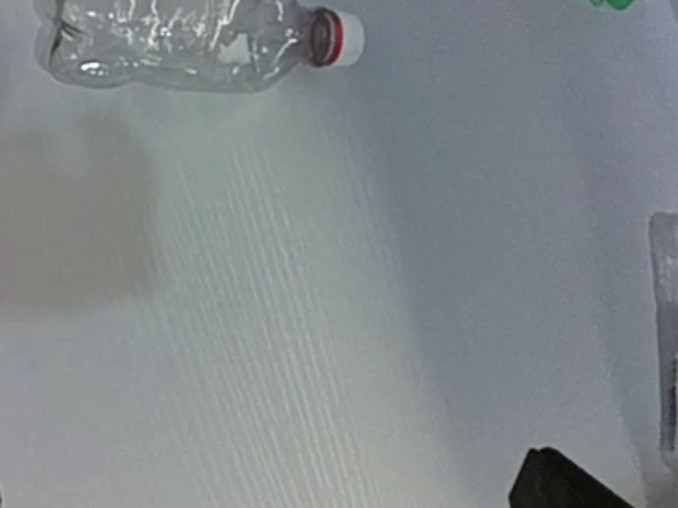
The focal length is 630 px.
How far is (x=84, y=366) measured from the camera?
255 mm

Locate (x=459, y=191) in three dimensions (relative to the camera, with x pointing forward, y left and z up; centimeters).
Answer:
(35.6, -6.9, 3.5)

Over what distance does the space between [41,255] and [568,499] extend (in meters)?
0.239

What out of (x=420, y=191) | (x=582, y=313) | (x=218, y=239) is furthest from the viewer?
(x=582, y=313)

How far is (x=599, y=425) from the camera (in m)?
0.365

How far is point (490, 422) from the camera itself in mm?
333

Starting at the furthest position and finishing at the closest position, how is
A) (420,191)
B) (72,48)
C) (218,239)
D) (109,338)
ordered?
(420,191), (218,239), (109,338), (72,48)

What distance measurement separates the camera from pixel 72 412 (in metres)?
0.249

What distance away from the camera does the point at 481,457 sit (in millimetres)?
326

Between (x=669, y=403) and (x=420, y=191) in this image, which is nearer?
(x=420, y=191)

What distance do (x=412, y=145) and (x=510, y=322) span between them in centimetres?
11.5

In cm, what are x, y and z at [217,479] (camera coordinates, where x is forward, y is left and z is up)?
(26.9, 5.2, -10.3)

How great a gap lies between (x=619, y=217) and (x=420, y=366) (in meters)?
0.193

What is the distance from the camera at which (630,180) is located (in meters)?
0.423

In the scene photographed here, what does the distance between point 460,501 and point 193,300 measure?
17.6 centimetres

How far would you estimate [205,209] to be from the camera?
293 millimetres

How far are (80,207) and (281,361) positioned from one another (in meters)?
0.117

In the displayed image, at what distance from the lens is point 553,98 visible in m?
0.407

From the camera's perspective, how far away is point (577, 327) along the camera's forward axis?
372mm

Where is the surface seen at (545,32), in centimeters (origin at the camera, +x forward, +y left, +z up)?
(42.2, -15.4, 15.5)

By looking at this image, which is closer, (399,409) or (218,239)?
(218,239)

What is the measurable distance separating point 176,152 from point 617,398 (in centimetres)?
30.7
